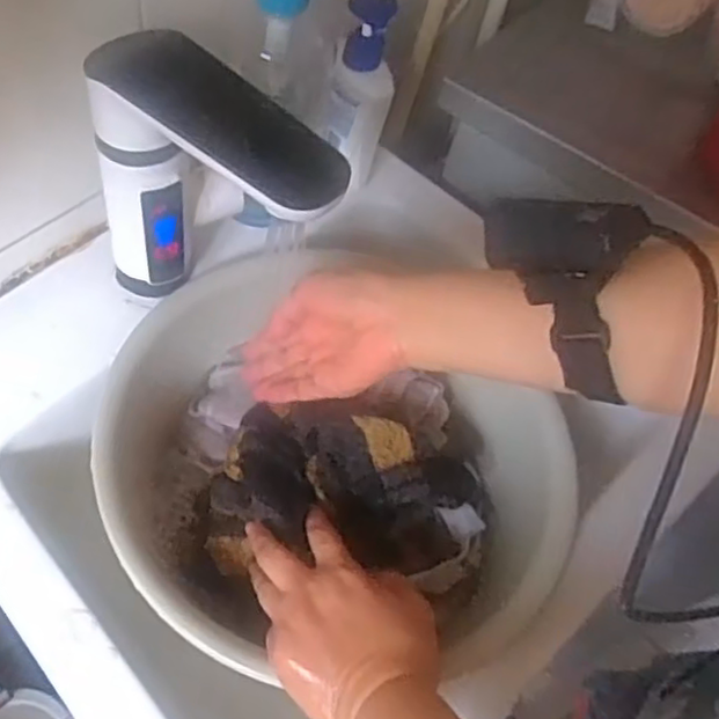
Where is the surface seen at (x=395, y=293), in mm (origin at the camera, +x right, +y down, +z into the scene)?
(16, -42, 469)

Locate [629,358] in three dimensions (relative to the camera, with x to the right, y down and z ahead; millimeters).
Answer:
(120, -3, 395)

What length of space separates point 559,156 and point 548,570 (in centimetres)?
33.9

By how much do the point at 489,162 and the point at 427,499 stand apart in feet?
1.094

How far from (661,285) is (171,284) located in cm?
36.6

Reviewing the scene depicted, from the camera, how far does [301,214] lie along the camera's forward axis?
1.300ft

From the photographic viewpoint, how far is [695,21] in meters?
0.692

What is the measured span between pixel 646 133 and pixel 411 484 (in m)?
0.433

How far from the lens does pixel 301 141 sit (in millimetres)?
409

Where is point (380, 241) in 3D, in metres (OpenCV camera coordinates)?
(0.011, -0.110, 0.701)

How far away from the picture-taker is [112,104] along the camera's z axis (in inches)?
16.92

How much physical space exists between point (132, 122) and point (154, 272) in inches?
6.26

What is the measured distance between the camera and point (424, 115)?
827 millimetres

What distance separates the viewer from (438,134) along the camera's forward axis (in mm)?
841

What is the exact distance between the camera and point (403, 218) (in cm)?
71.0

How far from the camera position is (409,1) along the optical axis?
0.736m

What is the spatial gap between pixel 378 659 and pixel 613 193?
1.423ft

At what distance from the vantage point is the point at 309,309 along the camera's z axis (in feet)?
1.664
